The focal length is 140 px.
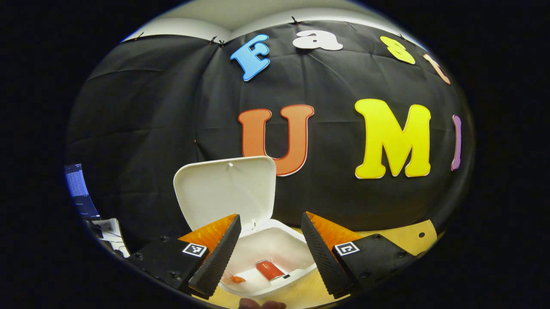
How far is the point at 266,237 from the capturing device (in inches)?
10.44

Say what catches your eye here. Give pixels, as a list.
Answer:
- red metal pop can (268,270)
- white plastic garbage bin (268,250)

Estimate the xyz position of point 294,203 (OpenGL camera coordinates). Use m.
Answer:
(0.074, -0.197, -0.491)

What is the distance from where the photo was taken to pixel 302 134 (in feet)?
1.480

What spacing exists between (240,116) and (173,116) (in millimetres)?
353

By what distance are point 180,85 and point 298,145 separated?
2.259ft

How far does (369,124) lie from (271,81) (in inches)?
16.08

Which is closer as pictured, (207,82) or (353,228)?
(353,228)

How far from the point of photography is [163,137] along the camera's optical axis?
0.486m

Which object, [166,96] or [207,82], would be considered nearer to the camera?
[166,96]

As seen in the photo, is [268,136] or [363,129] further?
[268,136]

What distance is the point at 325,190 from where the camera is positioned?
439 millimetres

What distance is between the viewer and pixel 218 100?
1.864 ft

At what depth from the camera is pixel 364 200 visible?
38.4cm

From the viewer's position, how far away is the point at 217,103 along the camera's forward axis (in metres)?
0.570

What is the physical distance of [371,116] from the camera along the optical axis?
1.115 feet

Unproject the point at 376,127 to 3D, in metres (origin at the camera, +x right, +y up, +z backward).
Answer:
(0.319, 0.108, -0.337)

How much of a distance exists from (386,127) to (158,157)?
0.925 meters
